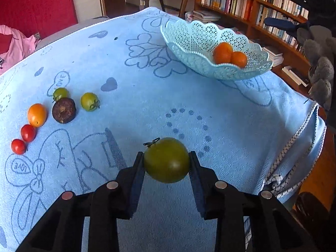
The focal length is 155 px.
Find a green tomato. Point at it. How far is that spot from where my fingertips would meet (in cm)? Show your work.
Where the fingertips would meet: pixel (166, 156), depth ≈ 13.1 cm
Green tomato: pixel (166, 163), depth ≈ 10.3 cm
Ahead = object depth − fingertip depth = 10.3 − 13.1 = -2.8 cm
Right of the fingertips ≈ 0.0 cm
Down from the fingertips ≈ -0.2 cm
Straight-line distance = √(ahead² + right² + down²) = √((-2.8)² + 0.0² + (-0.2)²) = 2.8 cm
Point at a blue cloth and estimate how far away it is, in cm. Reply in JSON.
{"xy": [193, 114], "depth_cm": 21.1}
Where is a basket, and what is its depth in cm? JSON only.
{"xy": [193, 34], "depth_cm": 31.5}
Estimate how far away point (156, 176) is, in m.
0.106
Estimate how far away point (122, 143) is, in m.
0.186
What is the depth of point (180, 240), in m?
0.116
